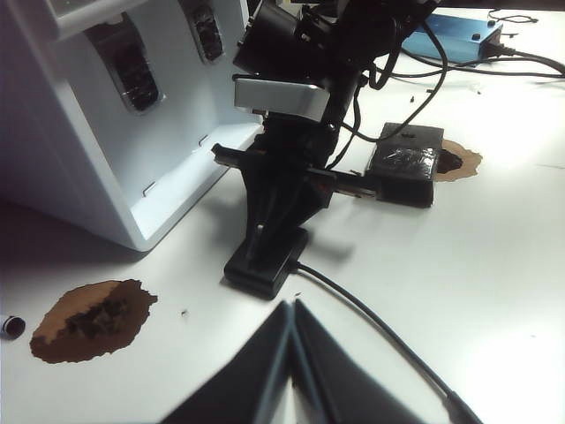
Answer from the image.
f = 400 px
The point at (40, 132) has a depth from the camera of 0.316 meters.
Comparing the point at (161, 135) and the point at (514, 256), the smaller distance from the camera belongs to the point at (514, 256).
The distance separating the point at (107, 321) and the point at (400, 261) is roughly 0.263 meters.
